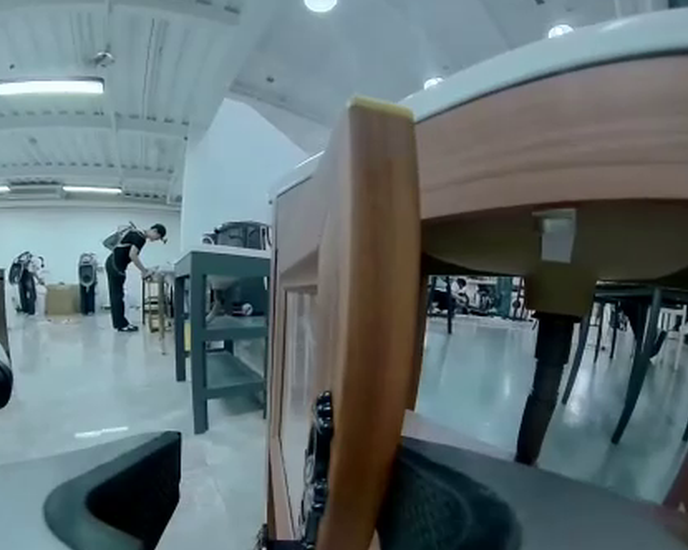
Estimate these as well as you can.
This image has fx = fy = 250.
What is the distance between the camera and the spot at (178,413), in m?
0.886 m, roughly.
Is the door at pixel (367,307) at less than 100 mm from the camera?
yes
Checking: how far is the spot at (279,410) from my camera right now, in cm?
I'd say 28.7 cm.
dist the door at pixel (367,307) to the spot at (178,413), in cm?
I get 129.1 cm.
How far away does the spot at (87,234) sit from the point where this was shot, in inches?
130.2 in or so.
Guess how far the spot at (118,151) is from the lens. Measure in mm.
The depth is 2852 mm.
